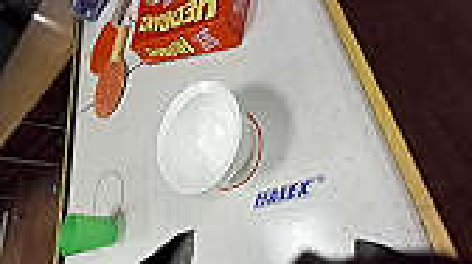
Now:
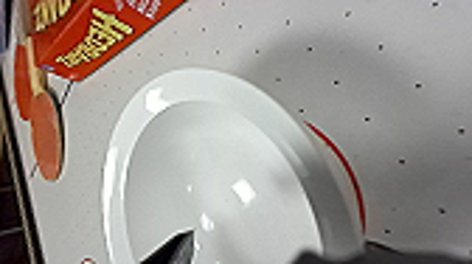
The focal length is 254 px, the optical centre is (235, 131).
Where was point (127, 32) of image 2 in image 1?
[191, 51]
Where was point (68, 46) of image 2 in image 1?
[156, 45]
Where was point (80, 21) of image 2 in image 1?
[171, 39]
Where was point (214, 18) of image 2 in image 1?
[234, 63]
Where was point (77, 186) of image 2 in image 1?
[122, 125]
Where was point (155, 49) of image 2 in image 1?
[202, 65]
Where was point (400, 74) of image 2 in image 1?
[285, 109]
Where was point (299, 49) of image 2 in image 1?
[260, 89]
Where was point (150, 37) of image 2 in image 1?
[201, 59]
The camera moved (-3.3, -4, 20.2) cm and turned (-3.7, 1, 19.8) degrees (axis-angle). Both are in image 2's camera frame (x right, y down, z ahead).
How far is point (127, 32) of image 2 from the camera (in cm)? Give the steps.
Match in image 1: (191, 51)
Lens distortion: small
Without the rotation = (191, 51) rotated by (3.7, -1, -19.8) degrees = (158, 54)
Shift in x = 158 - 127 = 31 px
Pixels from centre = 158 - 235 = -77 px
Depth = (focal length × move right - pixels from centre × move ahead) / shift = (254 × (-3.3) - (-77) × 20.2) / 31 = (-838.2 - (-1555.4)) / 31 = 717.2 / 31 = 23.1 cm
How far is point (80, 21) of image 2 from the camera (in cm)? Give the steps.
Match in image 1: (171, 39)
Lens distortion: small
Without the rotation = (171, 39) rotated by (3.7, -1, -19.8) degrees = (134, 49)
Shift in x = 134 - 80 = 54 px
Pixels from centre = 134 - 235 = -101 px
Depth = (focal length × move right - pixels from centre × move ahead) / shift = (254 × (-3.3) - (-101) × 20.2) / 54 = (-838.2 - (-2040.2)) / 54 = 1202 / 54 = 22.3 cm
